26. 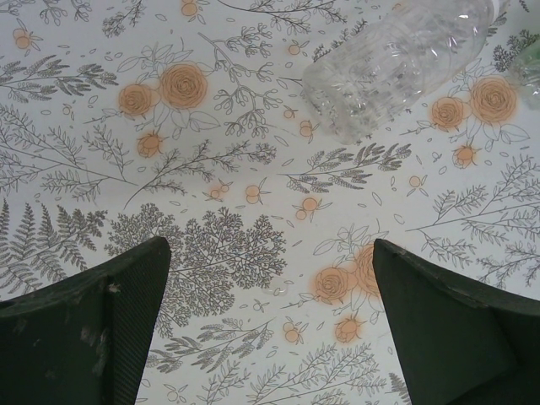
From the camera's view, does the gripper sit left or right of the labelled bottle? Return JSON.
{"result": "left"}

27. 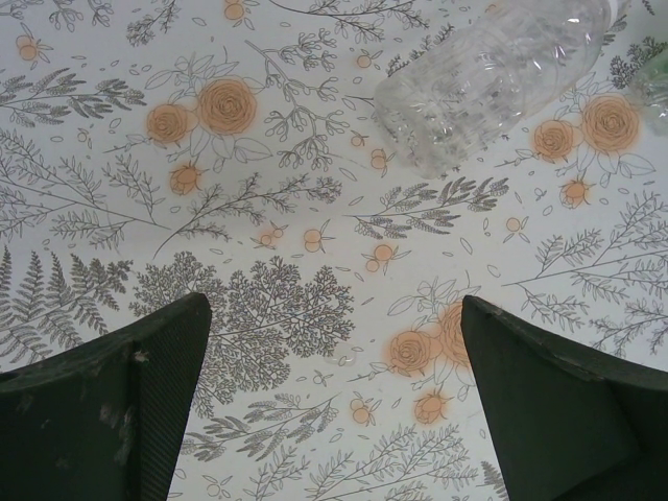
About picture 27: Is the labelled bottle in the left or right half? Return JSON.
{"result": "right"}

